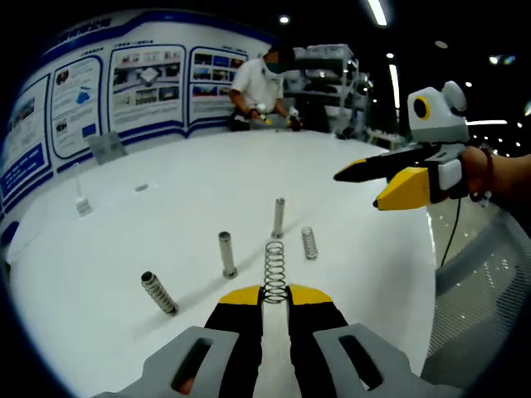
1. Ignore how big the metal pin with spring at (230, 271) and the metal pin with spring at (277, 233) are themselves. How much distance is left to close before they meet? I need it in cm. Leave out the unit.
7.6
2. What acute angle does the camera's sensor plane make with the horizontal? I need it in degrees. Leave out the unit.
61
